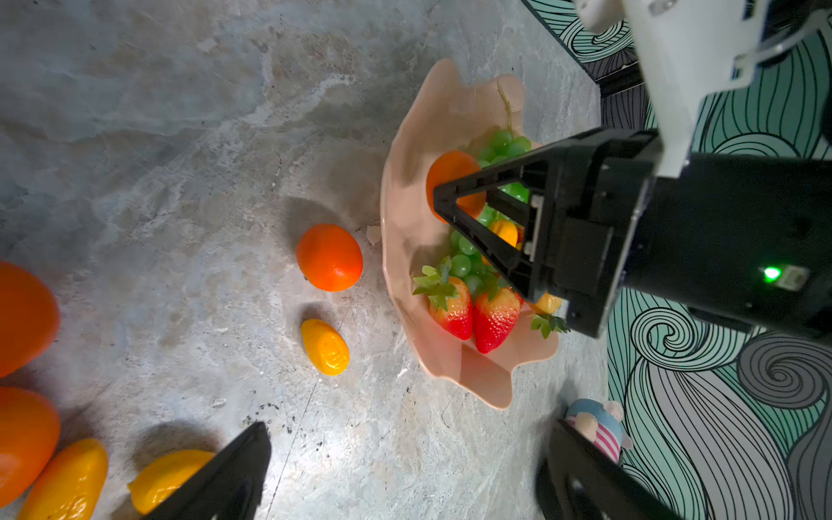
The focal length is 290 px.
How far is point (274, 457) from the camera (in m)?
0.182
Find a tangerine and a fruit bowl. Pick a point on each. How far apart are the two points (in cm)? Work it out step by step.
Tangerine: at (330, 261), depth ≈ 17.3 cm
Fruit bowl: at (452, 358), depth ≈ 22.8 cm
Gap in the image plane ≈ 10.6 cm
Depth gap = 22.8 - 17.3 = 5.5 cm
Distance = √(gap in the image plane² + depth gap²) = √(10.6² + 5.5²) = 11.9 cm
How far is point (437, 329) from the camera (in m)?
0.228
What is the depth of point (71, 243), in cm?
13.0
